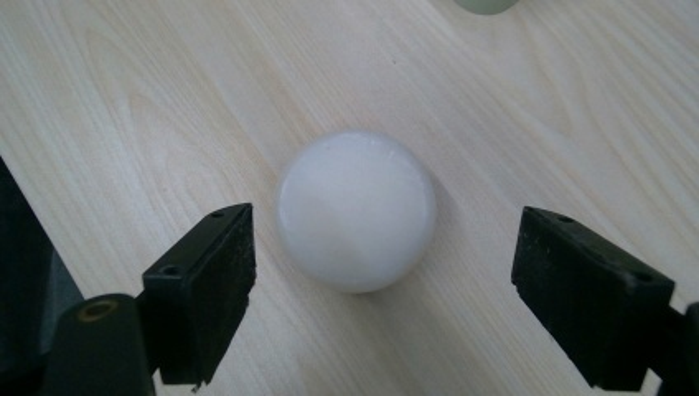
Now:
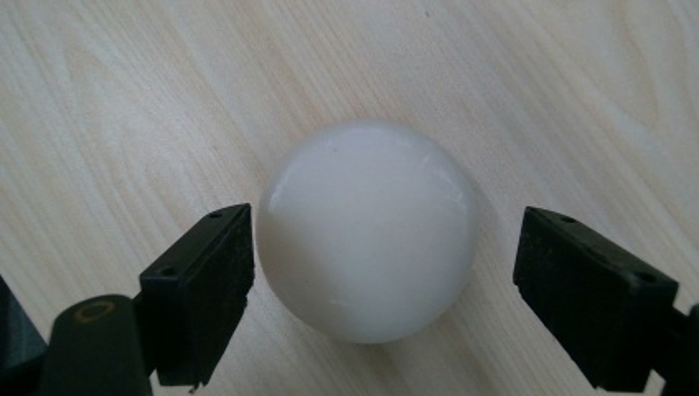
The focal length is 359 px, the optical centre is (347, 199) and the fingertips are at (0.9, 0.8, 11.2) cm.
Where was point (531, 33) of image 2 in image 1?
[471, 72]
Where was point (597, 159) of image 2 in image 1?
[530, 160]
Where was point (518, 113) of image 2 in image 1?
[466, 128]
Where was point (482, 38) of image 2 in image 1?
[435, 77]
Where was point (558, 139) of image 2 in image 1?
[498, 146]
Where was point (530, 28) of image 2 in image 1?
[469, 69]
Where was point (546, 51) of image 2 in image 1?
[483, 84]
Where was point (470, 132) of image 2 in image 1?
[431, 144]
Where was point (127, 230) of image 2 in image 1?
[168, 227]
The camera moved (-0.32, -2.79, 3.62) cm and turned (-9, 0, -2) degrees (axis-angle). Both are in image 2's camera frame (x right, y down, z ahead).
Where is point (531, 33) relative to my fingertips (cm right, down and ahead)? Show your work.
Same point in image 1: (471, 72)
Lens distortion: small
With the camera's turn undone = (471, 72) rotated by (9, 0, 2) degrees = (486, 9)
Parallax in x = 486 - 531 = -45 px
Pixels from centre = 486 - 347 = 139 px
Depth = (focal length · move right - pixels from centre · move ahead) / parallax = (359 · (-0.32) - 139 · 3.62) / (-45) = (-114.88 - 503.18) / (-45) = -618.06 / (-45) = 13.7 cm
Right of the camera = (x - centre x) · depth / focal length = (531 - 347) · 13.7 / 359 = 7.0 cm
Down from the camera = (y - centre y) · depth / focal length = (33 - 199) · 13.7 / 359 = -6.3 cm
From the fingertips = (right, down, depth) - fingertips = (7.0, -6.3, 13.7) - (0.9, 0.8, 11.2) = (6.1, -7.1, 2.5) cm
Between the fingers? no
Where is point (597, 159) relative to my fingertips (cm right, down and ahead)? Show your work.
Same point in image 1: (530, 160)
Lens distortion: small
With the camera's turn undone = (530, 160) rotated by (9, 0, 2) degrees = (538, 108)
Parallax in x = 538 - 597 = -59 px
Pixels from centre = 538 - 347 = 191 px
Depth = (focal length · move right - pixels from centre · move ahead) / parallax = (359 · (-0.32) - 191 · 3.62) / (-59) = (-114.88 - 691.42) / (-59) = -806.3 / (-59) = 13.7 cm
Right of the camera = (x - centre x) · depth / focal length = (597 - 347) · 13.7 / 359 = 9.5 cm
Down from the camera = (y - centre y) · depth / focal length = (159 - 199) · 13.7 / 359 = -1.5 cm
From the fingertips = (right, down, depth) - fingertips = (9.5, -1.5, 13.7) - (0.9, 0.8, 11.2) = (8.6, -2.3, 2.5) cm
Between the fingers? no
